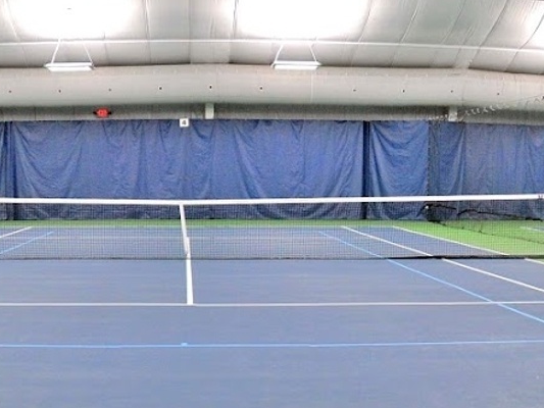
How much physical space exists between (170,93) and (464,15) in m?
8.61

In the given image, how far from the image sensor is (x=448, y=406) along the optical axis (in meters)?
5.14

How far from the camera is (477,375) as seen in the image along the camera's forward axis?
233 inches

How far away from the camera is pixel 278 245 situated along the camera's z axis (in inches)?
645

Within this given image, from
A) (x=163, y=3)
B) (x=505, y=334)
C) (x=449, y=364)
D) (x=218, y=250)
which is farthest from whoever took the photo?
(x=163, y=3)

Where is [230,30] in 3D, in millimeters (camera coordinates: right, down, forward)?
(-1157, -4791, 19572)

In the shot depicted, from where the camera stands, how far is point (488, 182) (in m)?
24.3

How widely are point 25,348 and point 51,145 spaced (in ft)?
58.3

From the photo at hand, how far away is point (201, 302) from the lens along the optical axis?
8.90 metres

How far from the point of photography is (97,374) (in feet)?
18.6

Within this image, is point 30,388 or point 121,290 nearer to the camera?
point 30,388

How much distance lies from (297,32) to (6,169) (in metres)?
10.6

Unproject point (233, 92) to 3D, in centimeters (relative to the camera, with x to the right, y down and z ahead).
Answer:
(-120, -341, 2180)

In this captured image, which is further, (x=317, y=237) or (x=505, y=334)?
(x=317, y=237)

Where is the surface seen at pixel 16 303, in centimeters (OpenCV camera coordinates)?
(-310, 121, 861)

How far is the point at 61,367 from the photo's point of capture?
5.85m

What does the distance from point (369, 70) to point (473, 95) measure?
3.40m

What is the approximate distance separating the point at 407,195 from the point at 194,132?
24.3 ft

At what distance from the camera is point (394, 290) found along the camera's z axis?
10065 millimetres

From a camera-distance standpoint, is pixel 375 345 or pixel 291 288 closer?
pixel 375 345

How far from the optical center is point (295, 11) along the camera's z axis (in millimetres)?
19025

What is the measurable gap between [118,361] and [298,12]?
47.9ft

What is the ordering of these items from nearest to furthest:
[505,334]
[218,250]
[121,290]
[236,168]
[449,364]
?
[449,364], [505,334], [121,290], [218,250], [236,168]
